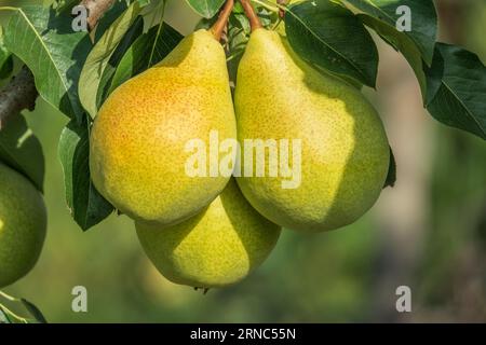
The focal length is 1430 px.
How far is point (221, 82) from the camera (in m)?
0.67
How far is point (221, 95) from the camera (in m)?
0.66
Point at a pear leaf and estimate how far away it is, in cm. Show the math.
Location: (80, 177)
Edge pixels: (69, 122), (91, 226)
Size in pixels = √((91 - 69)² + (226 - 122)²) = 106 px
True size ≈ 5.3 cm
Distance = focal length · true size / size in pixels = 1430 · 5.3 / 106 = 71.5 cm
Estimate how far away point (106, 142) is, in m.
0.65
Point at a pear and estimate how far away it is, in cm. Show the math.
Location: (321, 135)
Edge pixels: (256, 27), (351, 221)
Size in pixels = √((351 - 256)² + (221 - 27)²) = 216 px
True size ≈ 9.9 cm
Distance = focal length · true size / size in pixels = 1430 · 9.9 / 216 = 65.5 cm
